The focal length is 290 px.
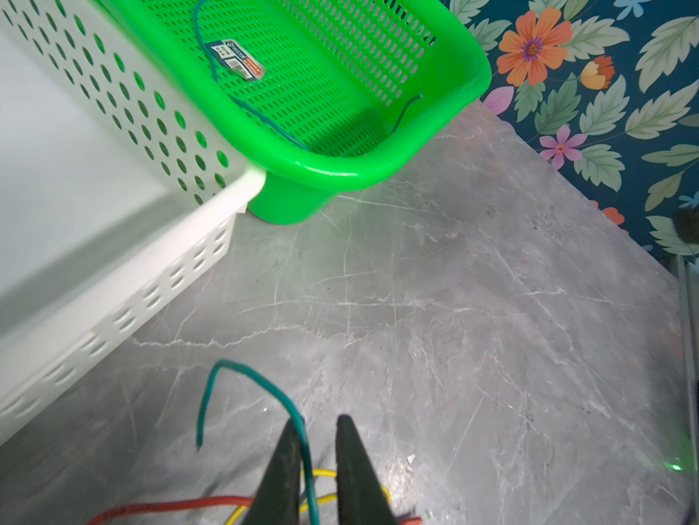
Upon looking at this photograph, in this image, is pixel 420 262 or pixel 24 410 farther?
pixel 420 262

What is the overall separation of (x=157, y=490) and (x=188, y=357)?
0.06 metres

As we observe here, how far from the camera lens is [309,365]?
0.19 metres

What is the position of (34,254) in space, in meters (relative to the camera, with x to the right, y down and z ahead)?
(-0.177, -0.004, 0.149)

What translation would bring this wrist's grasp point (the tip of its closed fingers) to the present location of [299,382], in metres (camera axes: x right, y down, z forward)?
(-0.024, 0.019, 0.087)

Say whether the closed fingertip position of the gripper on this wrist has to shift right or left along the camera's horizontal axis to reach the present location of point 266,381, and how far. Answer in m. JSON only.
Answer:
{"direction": "left", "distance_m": 0.042}

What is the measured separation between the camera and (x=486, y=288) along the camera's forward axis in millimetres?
291

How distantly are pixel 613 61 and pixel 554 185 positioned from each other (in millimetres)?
163

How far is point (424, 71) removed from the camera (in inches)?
11.73

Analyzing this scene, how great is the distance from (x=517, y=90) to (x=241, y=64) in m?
0.44

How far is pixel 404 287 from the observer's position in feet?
0.82

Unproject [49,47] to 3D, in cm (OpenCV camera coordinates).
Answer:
(-19.4, -13.1, 17.3)

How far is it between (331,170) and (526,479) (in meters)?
0.24

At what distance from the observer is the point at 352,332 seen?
8.35 inches

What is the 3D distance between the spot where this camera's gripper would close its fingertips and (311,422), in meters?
0.09

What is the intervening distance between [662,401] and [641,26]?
41.2 cm

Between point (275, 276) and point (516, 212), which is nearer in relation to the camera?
point (275, 276)

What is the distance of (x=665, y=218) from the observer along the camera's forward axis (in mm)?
484

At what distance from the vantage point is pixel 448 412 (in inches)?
8.52

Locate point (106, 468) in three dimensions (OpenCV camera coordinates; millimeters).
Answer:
(-115, 91, 128)

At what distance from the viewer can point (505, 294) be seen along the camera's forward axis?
0.980ft

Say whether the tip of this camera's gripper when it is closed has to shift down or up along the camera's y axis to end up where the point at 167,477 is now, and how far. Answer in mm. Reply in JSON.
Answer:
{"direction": "down", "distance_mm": 48}

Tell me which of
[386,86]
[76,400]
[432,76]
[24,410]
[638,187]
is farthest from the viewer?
[638,187]

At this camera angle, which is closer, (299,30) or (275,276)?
(275,276)

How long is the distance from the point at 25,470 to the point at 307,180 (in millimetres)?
175

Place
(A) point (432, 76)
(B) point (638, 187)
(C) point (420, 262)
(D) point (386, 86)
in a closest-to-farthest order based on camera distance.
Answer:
(C) point (420, 262) → (A) point (432, 76) → (D) point (386, 86) → (B) point (638, 187)

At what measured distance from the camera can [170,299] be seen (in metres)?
0.16
